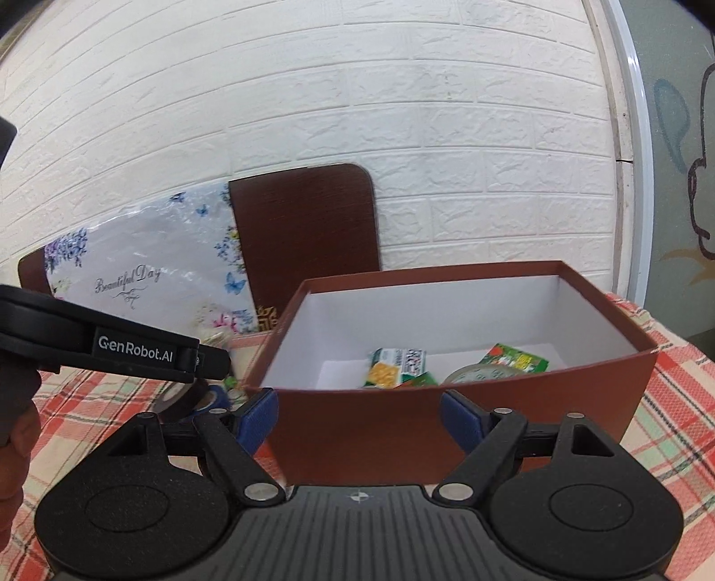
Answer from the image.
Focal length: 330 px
Please report the distance between the lens and the black tape roll located at <183, 397>. I need it in cm. Format: JSON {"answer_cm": 30.0}
Please report the distance between the lens and the brown box located at <551, 398>. I need it in cm. Format: JSON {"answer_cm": 16.4}
Please report the distance between the lens and the point at <426, 265>. I need it in cm. Format: JSON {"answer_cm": 51.6}
Please report the distance between the lens and the dark brown board located at <307, 224>. I need it in cm. Format: JSON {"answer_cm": 46.4}
Please report the distance between the lens and the point at <107, 343>. I need it in cm. Format: JSON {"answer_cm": 8.5}
